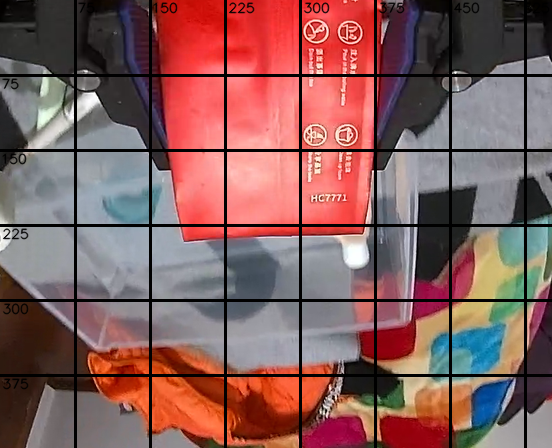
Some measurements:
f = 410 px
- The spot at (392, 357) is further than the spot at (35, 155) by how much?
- Approximately 0.35 m
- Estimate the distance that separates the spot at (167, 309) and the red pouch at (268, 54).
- Approximately 0.27 m
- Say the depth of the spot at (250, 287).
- Approximately 0.32 m
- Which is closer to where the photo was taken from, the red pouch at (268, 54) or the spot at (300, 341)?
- The red pouch at (268, 54)
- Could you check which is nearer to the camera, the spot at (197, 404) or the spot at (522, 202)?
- The spot at (522, 202)
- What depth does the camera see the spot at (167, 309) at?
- Approximately 0.33 m
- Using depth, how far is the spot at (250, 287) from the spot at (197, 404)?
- Approximately 0.28 m
